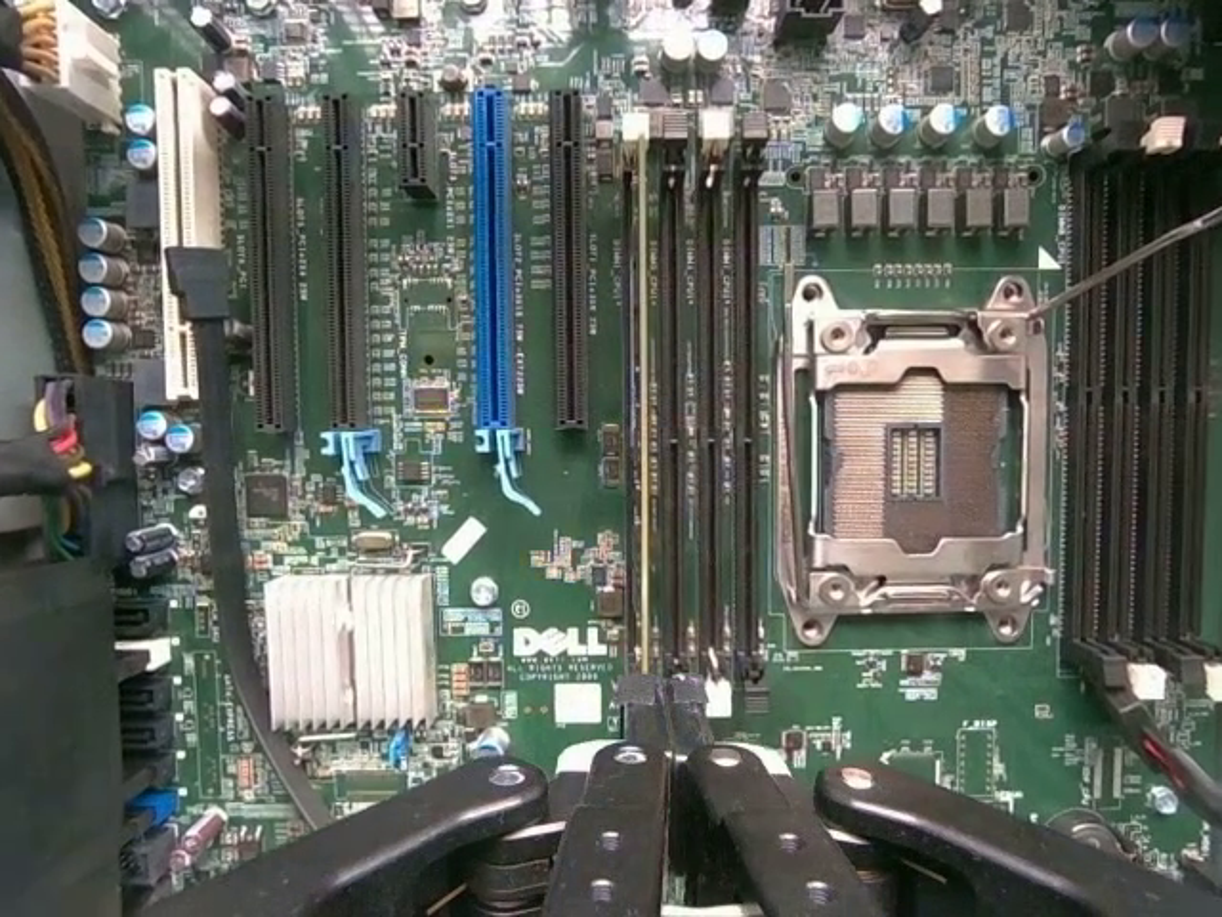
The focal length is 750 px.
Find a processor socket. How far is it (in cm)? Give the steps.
Position in the image: (909, 428)
Edges: (909, 312), (914, 612)
Apparent span = √((914 - 909)² + (612 - 312)²) = 300 px
Real span ≈ 8.3 cm
Depth = focal length × real span / apparent span = 750 × 8.3 / 300 = 20.8 cm
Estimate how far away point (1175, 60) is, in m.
0.207
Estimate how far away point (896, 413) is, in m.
0.209
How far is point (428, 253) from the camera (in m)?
0.210
